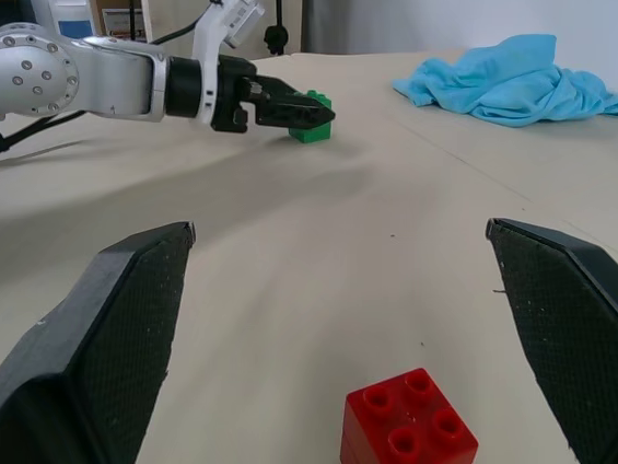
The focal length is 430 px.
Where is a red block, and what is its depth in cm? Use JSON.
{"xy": [400, 420], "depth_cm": 13.4}
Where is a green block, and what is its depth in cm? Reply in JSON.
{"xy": [323, 132], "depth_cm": 42.3}
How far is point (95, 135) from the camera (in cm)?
41.2
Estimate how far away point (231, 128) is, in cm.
37.0
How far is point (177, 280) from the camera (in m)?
0.092
